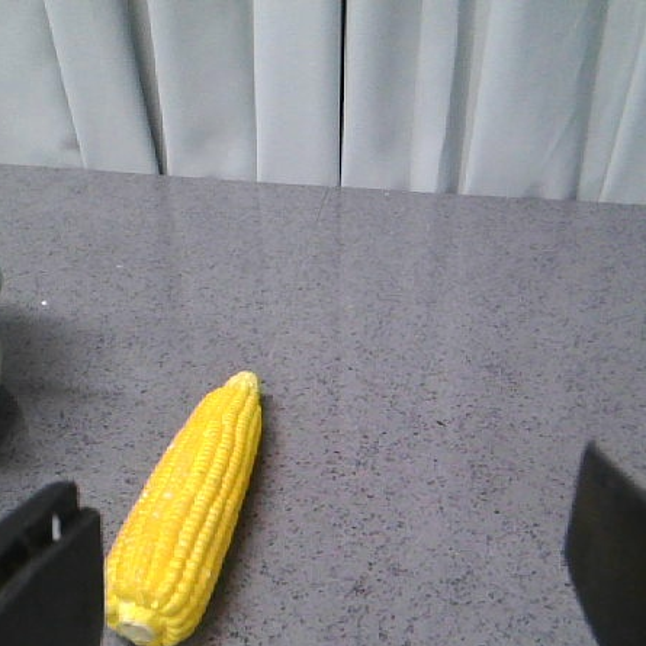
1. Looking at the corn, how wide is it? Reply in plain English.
50 mm, roughly.
